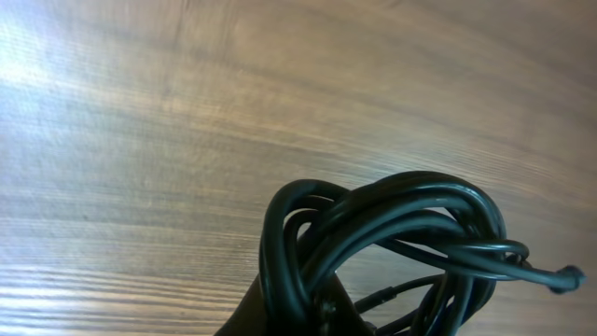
Please compare the point at <120, 33> and the point at <490, 86> and say which is nearer to the camera.
point at <120, 33>
what depth is the point at <465, 162> at
Measure in millimeters. Digits only.
317
Tell me which of the point at <154, 312> and the point at <430, 88> sits nearer to the lens.
point at <154, 312>
